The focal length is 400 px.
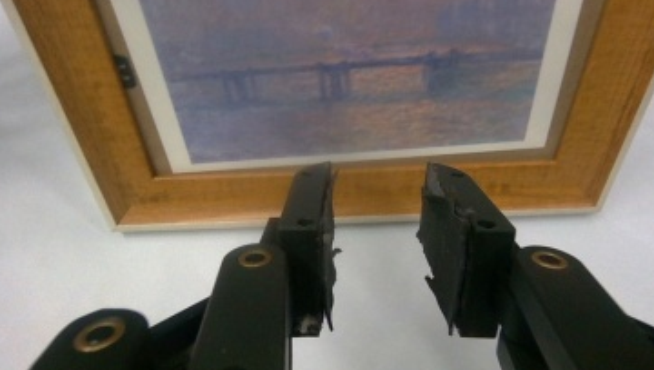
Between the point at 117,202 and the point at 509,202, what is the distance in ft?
0.636

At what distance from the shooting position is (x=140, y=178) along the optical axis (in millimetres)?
193

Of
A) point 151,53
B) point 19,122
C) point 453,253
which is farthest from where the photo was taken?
point 19,122

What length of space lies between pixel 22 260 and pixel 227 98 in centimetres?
13.6

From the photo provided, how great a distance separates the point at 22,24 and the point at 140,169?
0.234ft

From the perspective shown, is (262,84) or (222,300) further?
(262,84)

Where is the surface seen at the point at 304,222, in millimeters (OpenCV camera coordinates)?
(-4, 7, 80)

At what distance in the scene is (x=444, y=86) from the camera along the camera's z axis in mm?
165

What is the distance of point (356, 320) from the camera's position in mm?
180

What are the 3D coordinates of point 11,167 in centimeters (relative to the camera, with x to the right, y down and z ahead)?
(-18.4, -1.0, 23.3)

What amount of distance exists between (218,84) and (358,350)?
130mm

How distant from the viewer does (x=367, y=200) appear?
0.197 metres

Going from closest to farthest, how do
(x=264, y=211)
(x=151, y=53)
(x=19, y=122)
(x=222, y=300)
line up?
(x=222, y=300)
(x=151, y=53)
(x=264, y=211)
(x=19, y=122)

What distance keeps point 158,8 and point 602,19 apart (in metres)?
0.170

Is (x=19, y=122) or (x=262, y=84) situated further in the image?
(x=19, y=122)

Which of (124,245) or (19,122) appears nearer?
(124,245)

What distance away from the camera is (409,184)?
0.193 meters

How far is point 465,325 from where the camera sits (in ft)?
0.266

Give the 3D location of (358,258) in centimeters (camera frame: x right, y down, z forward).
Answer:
(1.6, 3.6, 19.6)

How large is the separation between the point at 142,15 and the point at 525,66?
154mm

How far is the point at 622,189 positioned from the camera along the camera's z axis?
21.4 cm

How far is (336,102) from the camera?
0.559 feet

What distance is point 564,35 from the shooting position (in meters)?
0.153
